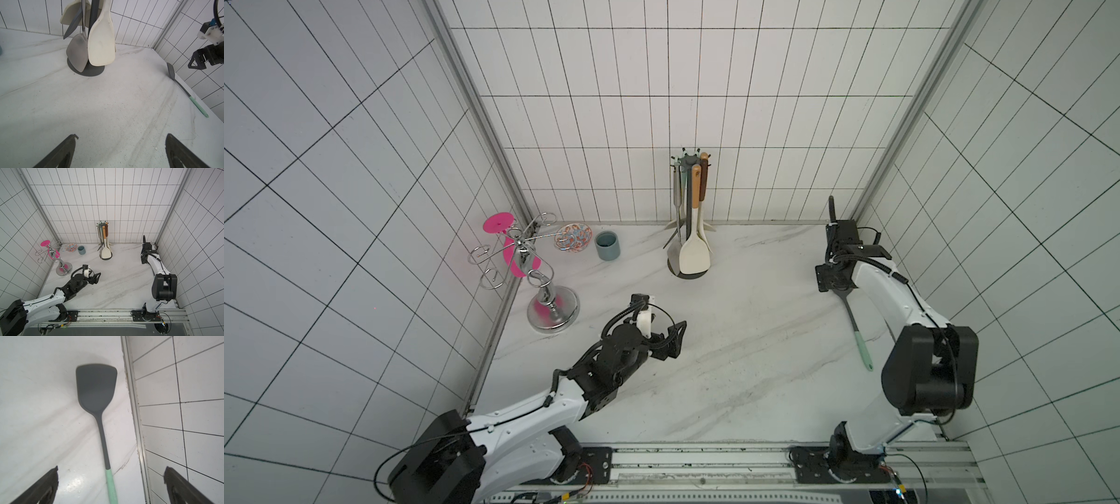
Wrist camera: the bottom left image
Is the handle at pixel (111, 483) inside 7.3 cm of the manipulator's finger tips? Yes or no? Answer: no
